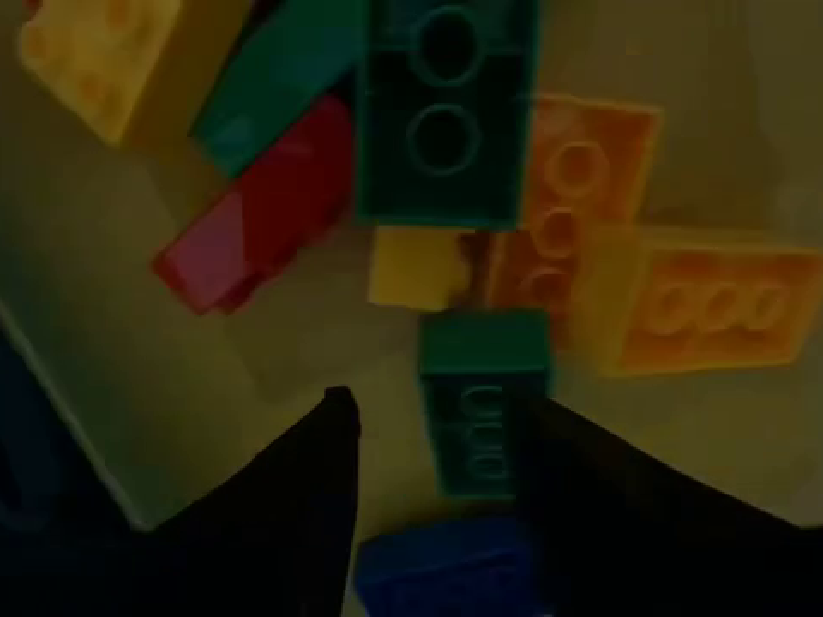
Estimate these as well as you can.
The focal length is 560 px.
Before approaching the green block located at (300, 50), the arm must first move 3 centimeters left and 7 centimeters up.
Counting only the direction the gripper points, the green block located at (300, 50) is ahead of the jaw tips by 3 centimeters.
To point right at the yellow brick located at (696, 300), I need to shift 6 centimeters right and 1 centimeter up.
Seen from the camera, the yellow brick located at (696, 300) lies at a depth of 13 centimeters.
